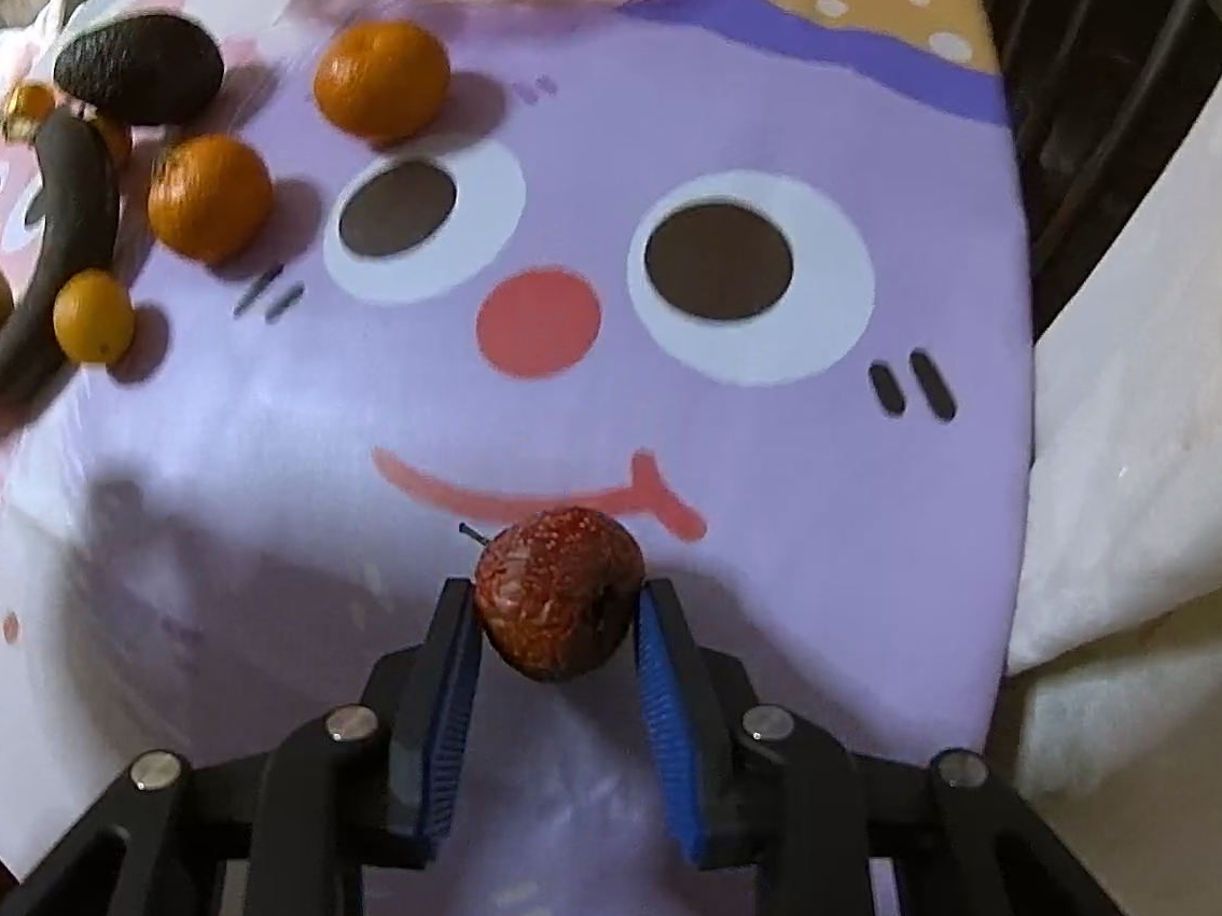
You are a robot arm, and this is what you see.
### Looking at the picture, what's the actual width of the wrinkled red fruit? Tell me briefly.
3.2 cm wide.

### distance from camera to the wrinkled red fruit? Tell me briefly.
Depth: 10.5 cm.

